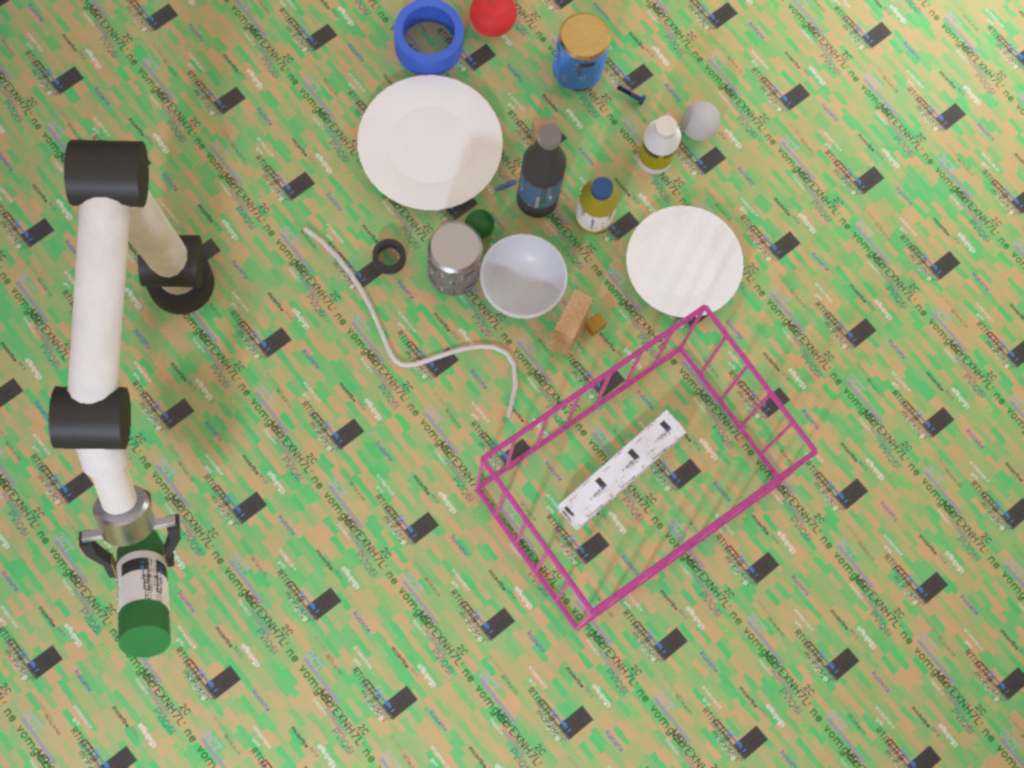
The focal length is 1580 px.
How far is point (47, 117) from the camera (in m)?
2.264
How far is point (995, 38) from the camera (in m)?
2.383
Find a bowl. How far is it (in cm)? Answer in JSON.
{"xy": [523, 276], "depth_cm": 224.2}
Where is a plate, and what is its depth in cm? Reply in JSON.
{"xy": [430, 142], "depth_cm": 228.4}
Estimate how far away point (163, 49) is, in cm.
230.0
